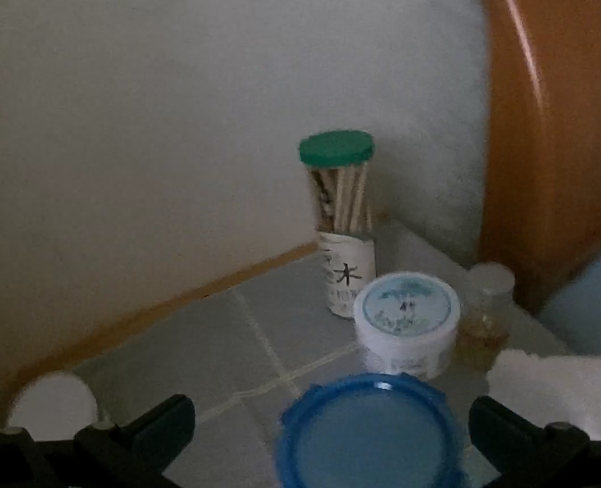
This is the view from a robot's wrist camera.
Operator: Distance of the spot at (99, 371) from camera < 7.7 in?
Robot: no
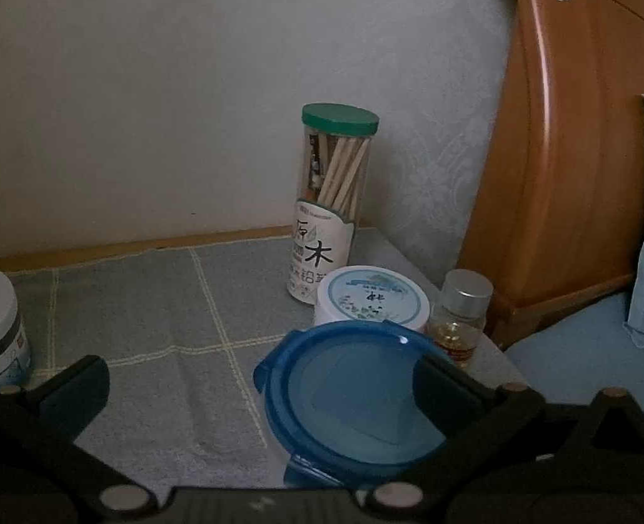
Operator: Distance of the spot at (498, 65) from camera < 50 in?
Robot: yes
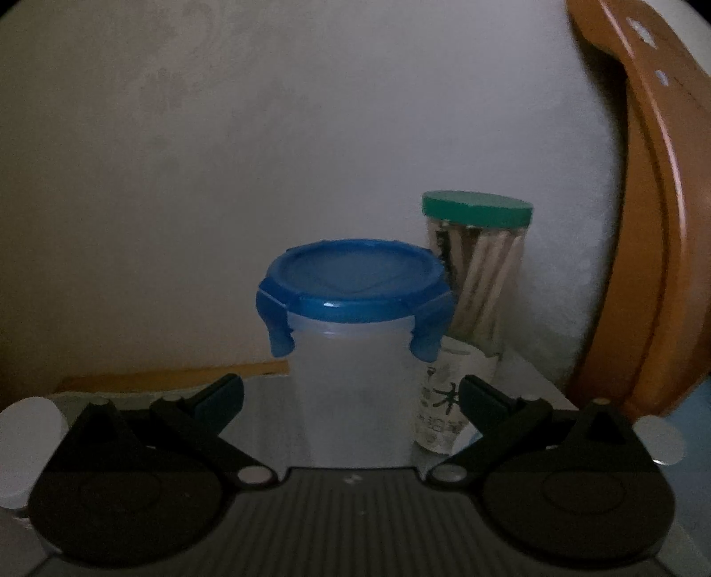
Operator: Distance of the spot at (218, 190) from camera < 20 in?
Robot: yes
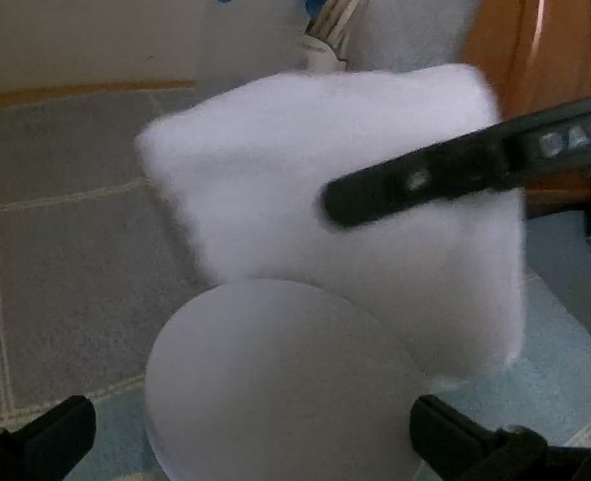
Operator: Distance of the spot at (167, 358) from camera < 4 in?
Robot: no
